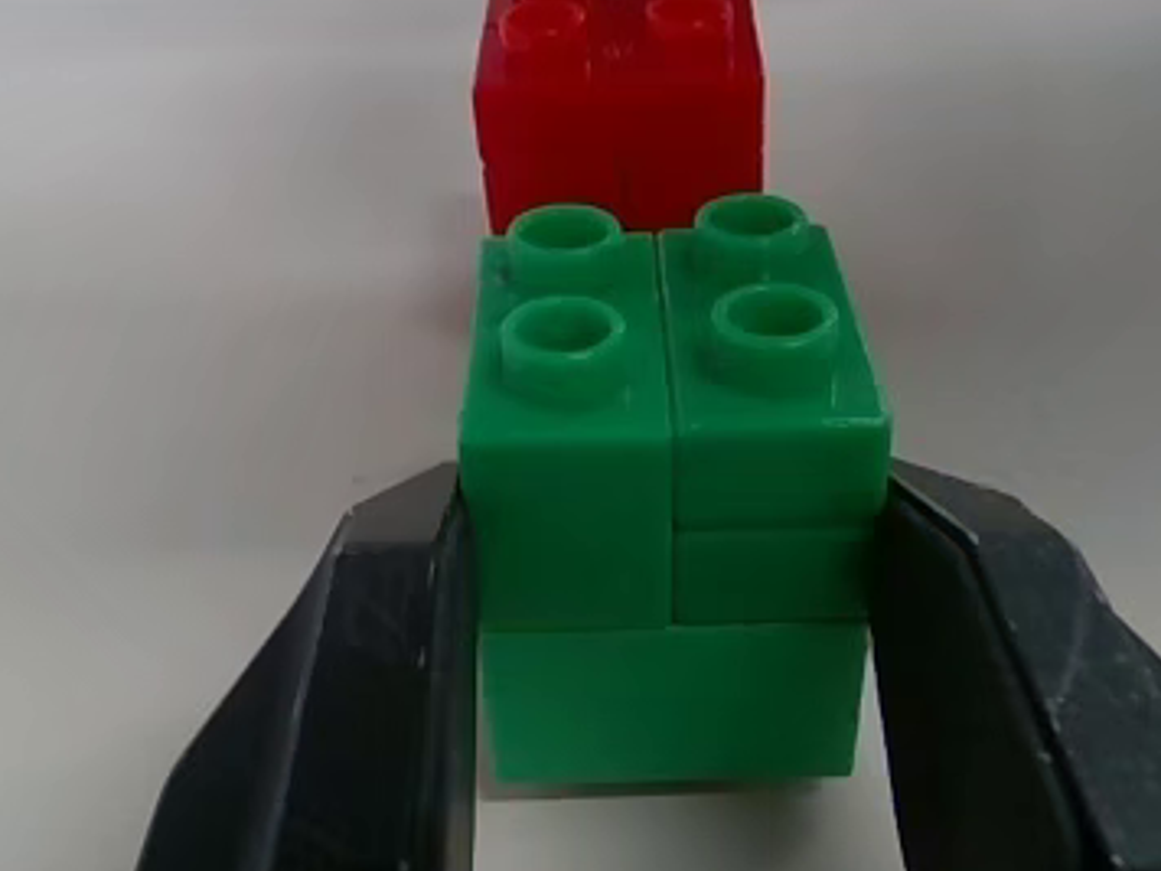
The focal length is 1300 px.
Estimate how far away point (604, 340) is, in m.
0.092
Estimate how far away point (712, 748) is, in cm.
10.4
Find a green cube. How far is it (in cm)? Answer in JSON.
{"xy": [565, 419], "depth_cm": 9.2}
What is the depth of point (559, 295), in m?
0.105
